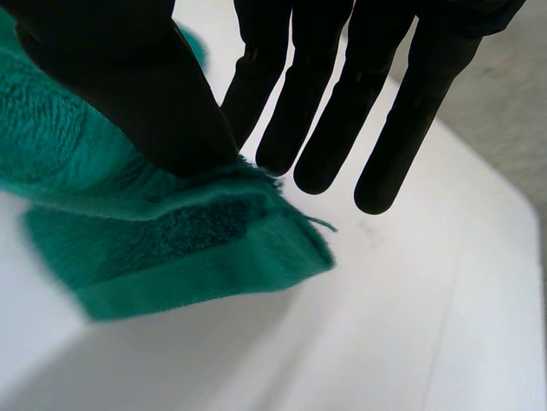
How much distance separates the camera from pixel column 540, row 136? about 21.6 in
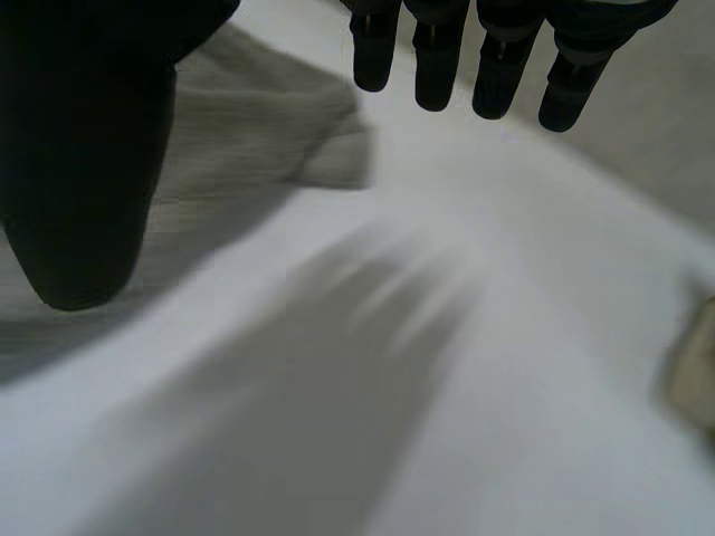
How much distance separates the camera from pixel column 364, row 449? about 6.9 in
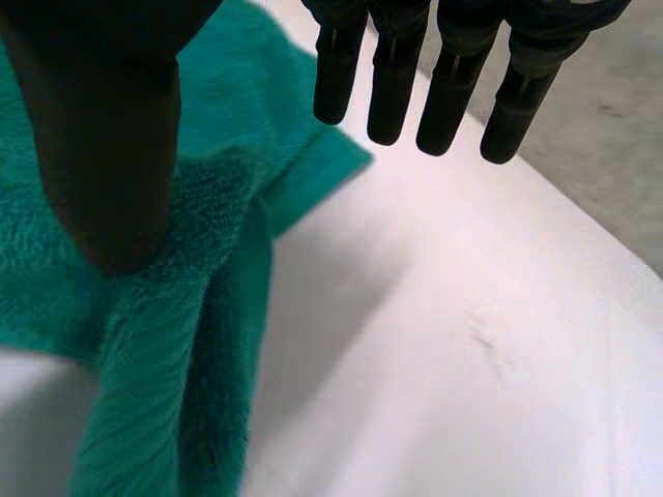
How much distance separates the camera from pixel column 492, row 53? about 20.9 in
